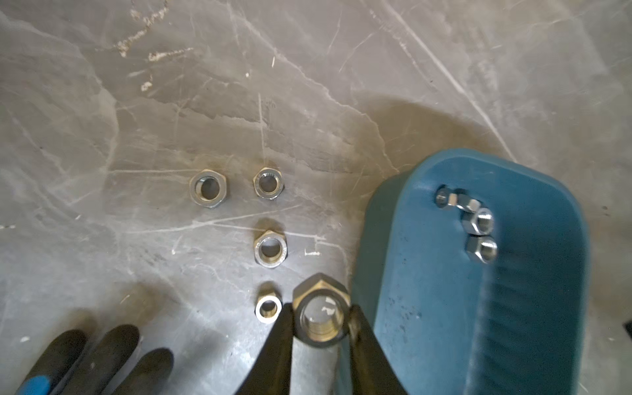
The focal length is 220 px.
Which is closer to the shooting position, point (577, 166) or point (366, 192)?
point (366, 192)

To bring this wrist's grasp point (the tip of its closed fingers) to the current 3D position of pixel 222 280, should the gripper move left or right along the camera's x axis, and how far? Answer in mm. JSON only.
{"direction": "left", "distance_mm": 70}

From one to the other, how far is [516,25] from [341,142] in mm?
241

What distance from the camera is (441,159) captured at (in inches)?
5.32

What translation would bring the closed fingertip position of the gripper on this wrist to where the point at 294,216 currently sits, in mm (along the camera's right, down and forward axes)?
(-18, -32, 81)

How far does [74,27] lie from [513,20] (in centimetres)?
39.0

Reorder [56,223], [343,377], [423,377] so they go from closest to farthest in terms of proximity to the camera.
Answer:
1. [56,223]
2. [343,377]
3. [423,377]

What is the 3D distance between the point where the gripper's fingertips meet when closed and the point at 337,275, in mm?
91

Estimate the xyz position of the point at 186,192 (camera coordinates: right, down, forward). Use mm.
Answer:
(-94, 1, 158)

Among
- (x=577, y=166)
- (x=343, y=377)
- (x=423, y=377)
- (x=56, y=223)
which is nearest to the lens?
(x=56, y=223)

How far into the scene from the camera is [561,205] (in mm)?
165

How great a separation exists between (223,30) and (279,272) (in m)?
0.178

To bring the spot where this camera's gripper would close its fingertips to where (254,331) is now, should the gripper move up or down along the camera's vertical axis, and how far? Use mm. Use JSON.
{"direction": "down", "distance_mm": 49}

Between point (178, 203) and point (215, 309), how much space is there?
77 mm

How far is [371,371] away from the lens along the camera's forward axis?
0.199ft

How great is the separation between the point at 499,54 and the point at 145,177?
34.6cm

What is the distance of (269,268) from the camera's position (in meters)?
0.171

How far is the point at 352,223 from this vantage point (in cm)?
18.8

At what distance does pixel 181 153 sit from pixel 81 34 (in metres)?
0.093

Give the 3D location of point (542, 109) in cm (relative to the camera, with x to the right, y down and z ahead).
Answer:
(25.1, -8.5, 24.5)

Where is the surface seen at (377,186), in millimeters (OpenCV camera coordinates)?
(53, -4, 193)

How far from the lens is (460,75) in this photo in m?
0.219

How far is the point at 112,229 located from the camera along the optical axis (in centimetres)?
14.7

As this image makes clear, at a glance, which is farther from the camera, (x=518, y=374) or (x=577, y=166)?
(x=577, y=166)

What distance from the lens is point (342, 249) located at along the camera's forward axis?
18.5 cm

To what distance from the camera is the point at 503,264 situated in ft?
0.687

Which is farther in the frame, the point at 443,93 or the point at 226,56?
the point at 443,93
